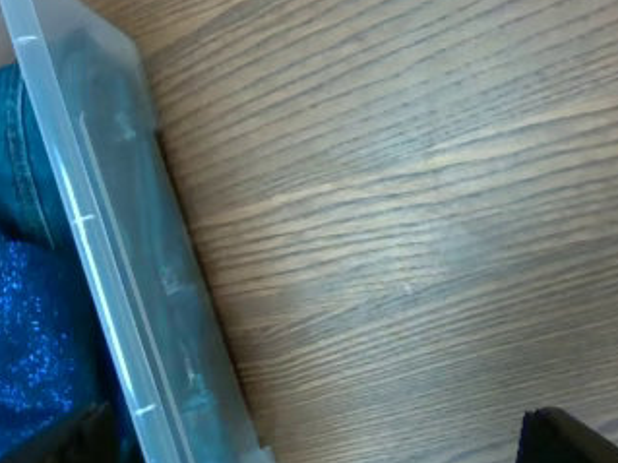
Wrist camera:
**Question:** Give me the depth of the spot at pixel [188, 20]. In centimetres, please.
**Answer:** 38.6 cm

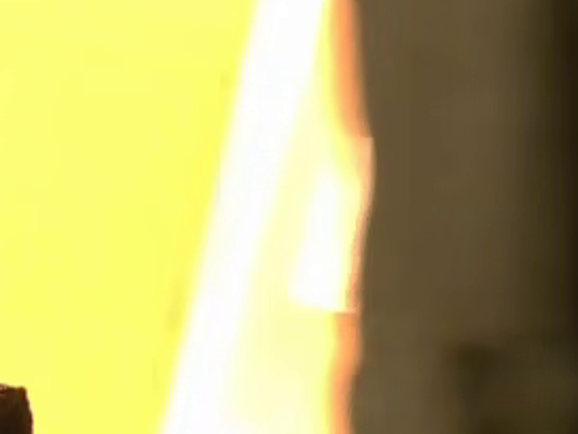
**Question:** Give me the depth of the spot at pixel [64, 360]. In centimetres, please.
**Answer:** 54.6 cm

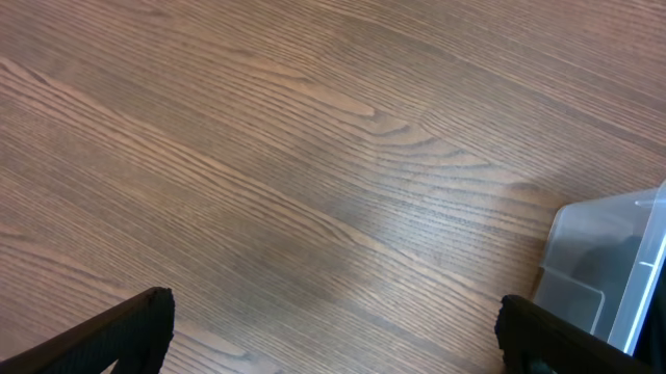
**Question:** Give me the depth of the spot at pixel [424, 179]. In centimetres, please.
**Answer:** 35.0 cm

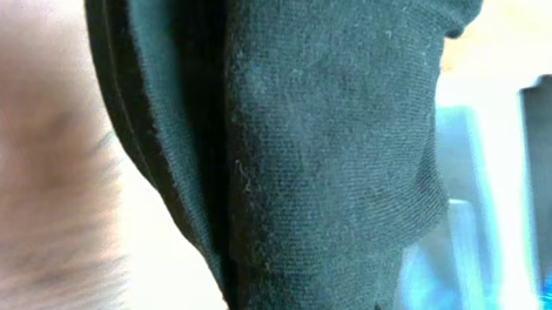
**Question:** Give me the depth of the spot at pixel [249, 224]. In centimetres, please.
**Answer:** 6.5 cm

